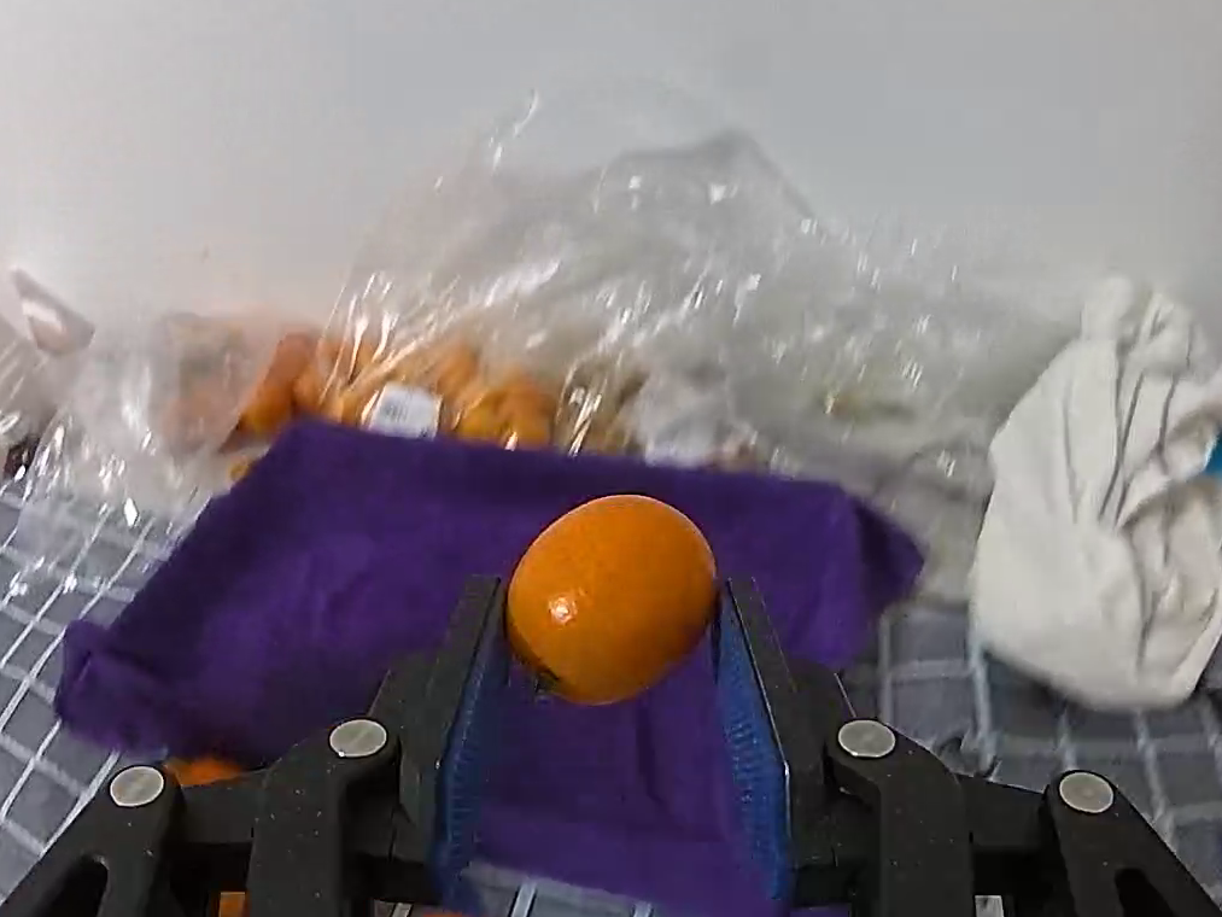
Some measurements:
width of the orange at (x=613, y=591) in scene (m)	0.033
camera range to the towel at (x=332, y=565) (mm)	379
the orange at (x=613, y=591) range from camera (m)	0.104
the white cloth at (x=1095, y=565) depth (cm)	25.0
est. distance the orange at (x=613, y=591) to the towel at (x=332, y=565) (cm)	31.8
